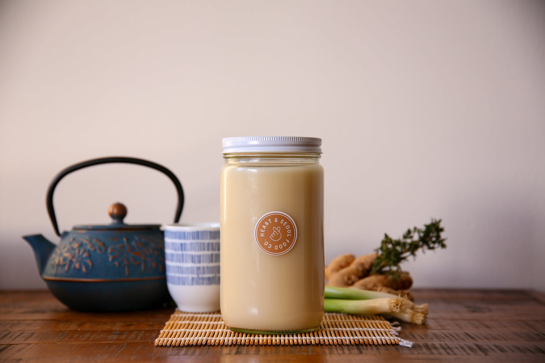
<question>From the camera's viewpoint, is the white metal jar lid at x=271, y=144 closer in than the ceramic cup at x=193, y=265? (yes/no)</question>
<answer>yes</answer>
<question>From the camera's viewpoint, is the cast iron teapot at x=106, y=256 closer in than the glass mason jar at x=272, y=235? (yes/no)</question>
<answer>no</answer>
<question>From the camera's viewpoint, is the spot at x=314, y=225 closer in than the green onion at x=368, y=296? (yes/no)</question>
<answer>yes</answer>
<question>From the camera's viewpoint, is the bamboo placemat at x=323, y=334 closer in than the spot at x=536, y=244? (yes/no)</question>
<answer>yes</answer>
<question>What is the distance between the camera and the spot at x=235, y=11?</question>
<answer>Close to 83.7 centimeters.</answer>
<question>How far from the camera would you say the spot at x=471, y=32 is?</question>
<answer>Roughly 83.2 centimeters from the viewpoint.</answer>
